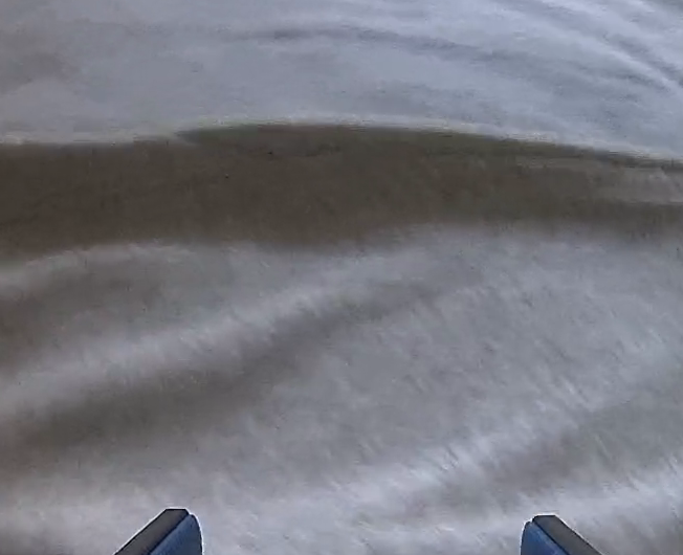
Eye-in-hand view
Q: How much distance separates the camera from the large grey fleece garment at <358, 326>? No need to be exact.
A: ~255 mm
Q: please estimate depth for the blue-grey bedcover at <412, 2>
No need to be exact.
A: ~499 mm
Q: From the camera's point of view, is the spot at pixel <340, 41> or the spot at pixel <402, 253> farther away?
A: the spot at pixel <340, 41>
Q: How far into the scene is the spot at pixel <237, 374>, counting from the camera? No need to be exact.
A: ~241 mm
Q: Which one is less deep in the scene, the spot at pixel <648, 518> or the spot at pixel <604, 156>?
A: the spot at pixel <648, 518>
Q: Which is further into the scene, the spot at pixel <677, 110> or the spot at pixel <646, 173>?
A: the spot at pixel <677, 110>
